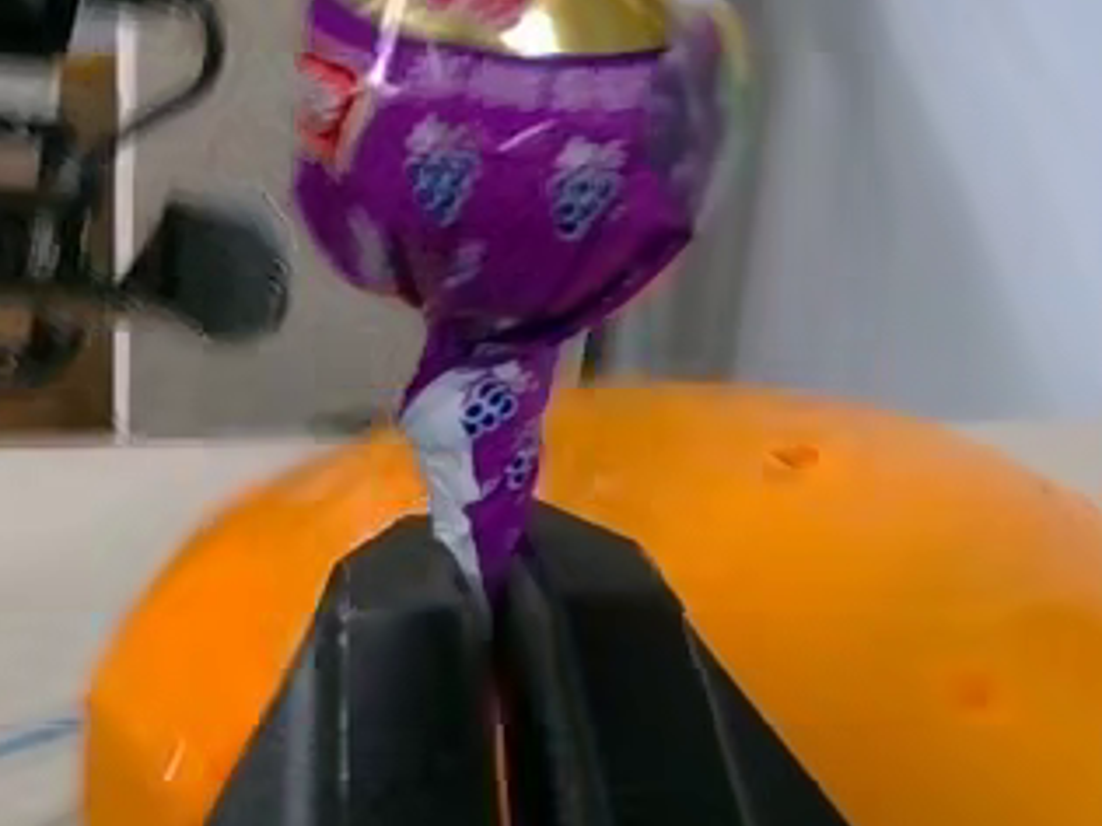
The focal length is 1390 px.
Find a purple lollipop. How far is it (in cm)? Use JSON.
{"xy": [523, 57], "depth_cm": 8.3}
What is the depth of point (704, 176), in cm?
8.7
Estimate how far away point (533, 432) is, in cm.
9.2
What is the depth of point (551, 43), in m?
0.08
